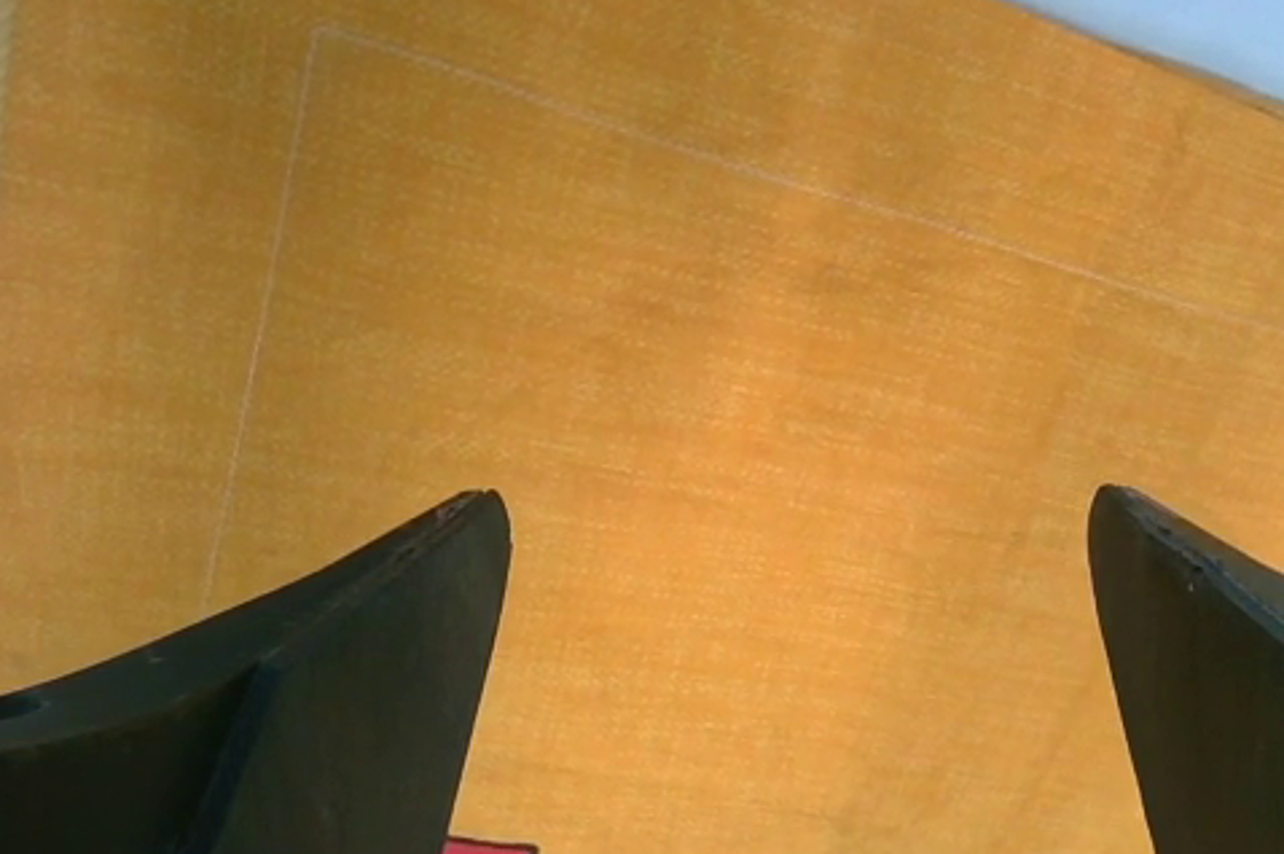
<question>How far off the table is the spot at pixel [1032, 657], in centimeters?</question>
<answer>Approximately 0.0 centimetres.</answer>
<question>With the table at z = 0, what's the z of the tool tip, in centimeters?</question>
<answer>Approximately 8.8 centimetres.</answer>
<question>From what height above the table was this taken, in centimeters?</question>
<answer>Approximately 21.1 centimetres.</answer>
